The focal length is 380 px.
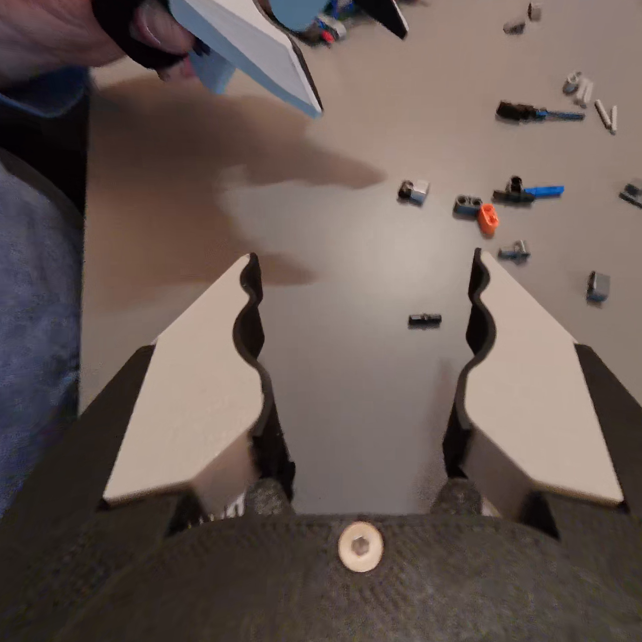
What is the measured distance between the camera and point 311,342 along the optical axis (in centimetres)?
18.9

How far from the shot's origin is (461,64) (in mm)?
248

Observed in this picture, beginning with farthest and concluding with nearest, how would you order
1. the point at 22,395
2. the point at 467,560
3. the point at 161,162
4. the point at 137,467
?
the point at 161,162, the point at 22,395, the point at 137,467, the point at 467,560

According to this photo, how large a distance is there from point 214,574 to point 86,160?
0.291 metres

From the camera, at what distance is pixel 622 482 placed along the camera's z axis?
5.8 cm

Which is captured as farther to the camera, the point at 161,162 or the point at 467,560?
the point at 161,162

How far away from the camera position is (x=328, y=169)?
226 millimetres

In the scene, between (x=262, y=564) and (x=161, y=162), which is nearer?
(x=262, y=564)

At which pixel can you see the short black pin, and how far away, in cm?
(424, 320), 18.2 cm

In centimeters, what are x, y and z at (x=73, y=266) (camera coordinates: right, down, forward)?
(-12.9, -3.2, 21.6)

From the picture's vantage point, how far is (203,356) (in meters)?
0.089

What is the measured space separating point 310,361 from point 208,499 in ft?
0.386

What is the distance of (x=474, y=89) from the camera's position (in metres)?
0.238

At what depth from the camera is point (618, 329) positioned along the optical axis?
173 mm

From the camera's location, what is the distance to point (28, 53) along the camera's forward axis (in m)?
0.207

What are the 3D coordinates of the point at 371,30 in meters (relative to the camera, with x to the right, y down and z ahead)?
(0.041, -0.228, 0.268)

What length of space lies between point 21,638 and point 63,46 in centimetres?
24.8

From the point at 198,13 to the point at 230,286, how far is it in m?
0.104
